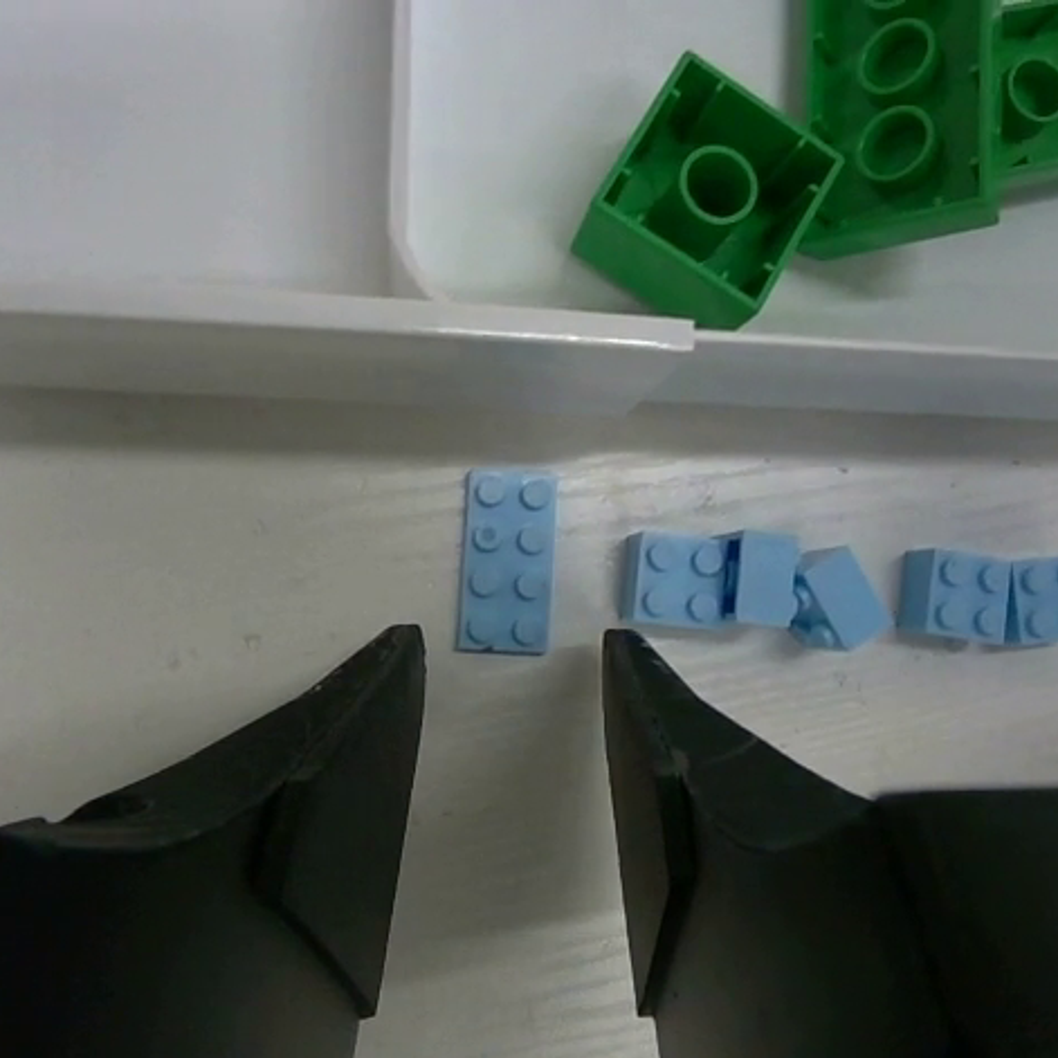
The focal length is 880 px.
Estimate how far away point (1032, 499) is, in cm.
17.5
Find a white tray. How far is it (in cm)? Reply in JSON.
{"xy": [102, 192], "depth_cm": 14.9}
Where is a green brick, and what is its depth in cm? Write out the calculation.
Pixel: (701, 212)
Endpoints: (646, 301), (769, 105)
Size in pixels = sqrt((769 - 646)^2 + (301 - 105)^2) = 231 px
True size: about 3.6 cm
Distance from the camera = focal length * true size / size in pixels = 880 * 3.6 / 231 = 13.7 cm
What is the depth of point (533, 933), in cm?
15.4
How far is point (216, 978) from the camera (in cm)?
6.2
